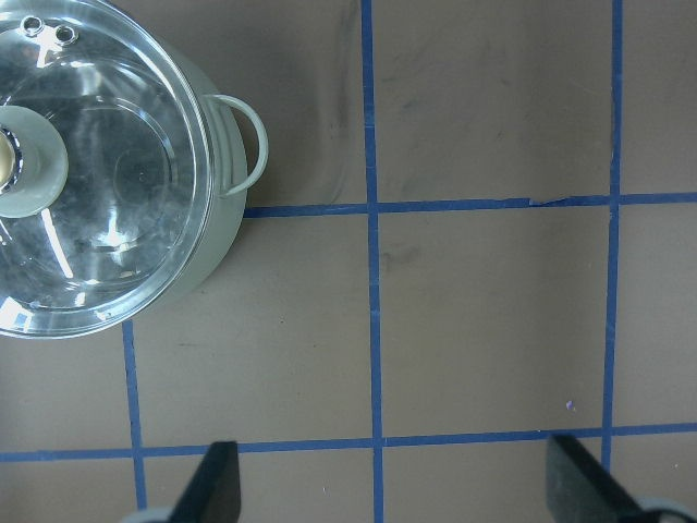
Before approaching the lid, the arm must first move 20.1 cm left and 9.4 cm up.
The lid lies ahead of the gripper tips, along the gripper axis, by 22.6 cm.
